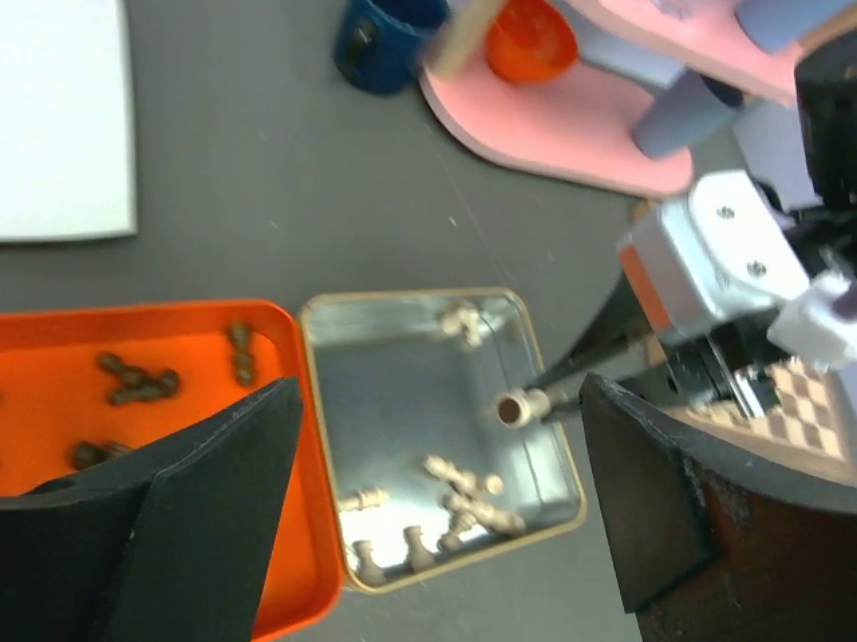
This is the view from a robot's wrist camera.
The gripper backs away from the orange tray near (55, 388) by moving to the right.
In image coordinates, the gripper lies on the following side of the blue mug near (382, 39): right.
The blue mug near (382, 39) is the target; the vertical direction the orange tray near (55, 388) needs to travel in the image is up.
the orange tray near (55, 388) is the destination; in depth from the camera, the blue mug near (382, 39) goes closer
